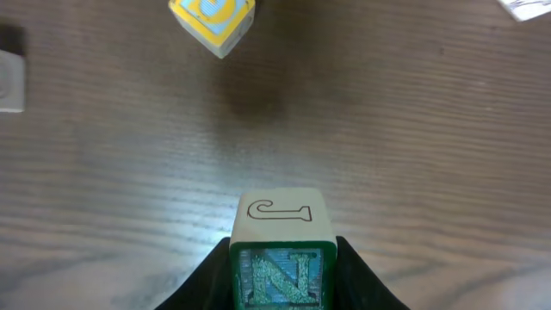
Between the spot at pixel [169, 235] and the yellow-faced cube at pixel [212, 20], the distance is 0.127 m.
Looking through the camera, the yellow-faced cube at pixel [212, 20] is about 0.132 m away.
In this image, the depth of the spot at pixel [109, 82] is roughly 0.158 m.
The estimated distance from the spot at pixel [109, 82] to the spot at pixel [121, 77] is 0.007 m.
